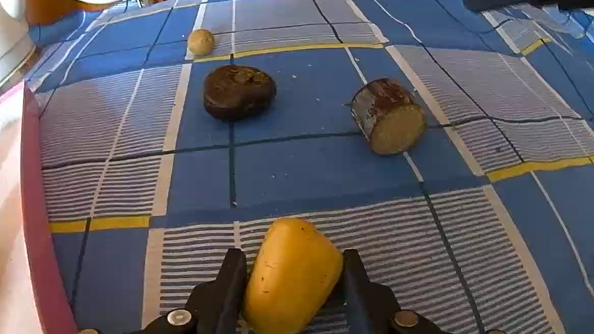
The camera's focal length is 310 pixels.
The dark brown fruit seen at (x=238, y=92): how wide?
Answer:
~1.7 inches.
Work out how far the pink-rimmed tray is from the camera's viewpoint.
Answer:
~5.1 inches.
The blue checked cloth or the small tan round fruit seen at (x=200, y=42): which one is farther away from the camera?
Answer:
The small tan round fruit.
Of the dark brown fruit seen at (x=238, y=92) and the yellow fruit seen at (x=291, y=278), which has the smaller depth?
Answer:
The yellow fruit.
